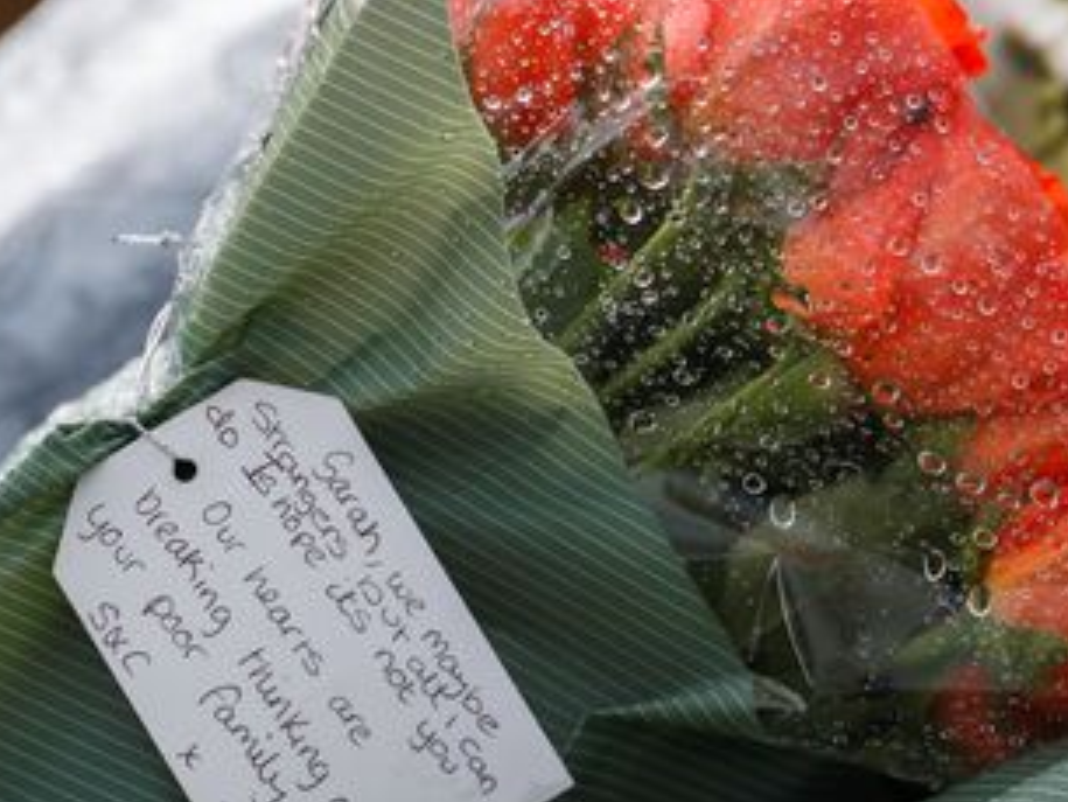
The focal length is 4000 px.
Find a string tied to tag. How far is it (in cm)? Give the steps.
Position in the image: (141, 397)
Edge pixels: (155, 313), (180, 481)
Apparent size = √((180 − 155)² + (481 − 313)²) = 170 px
True size ≈ 3.1 cm
Depth = focal length × true size ÷ apparent size = 4000 × 3.1 ÷ 170 = 72.9 cm
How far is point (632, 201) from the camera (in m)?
0.733
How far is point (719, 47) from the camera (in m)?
0.729
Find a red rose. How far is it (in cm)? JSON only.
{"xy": [989, 302], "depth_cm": 71.8}
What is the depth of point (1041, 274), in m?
0.725
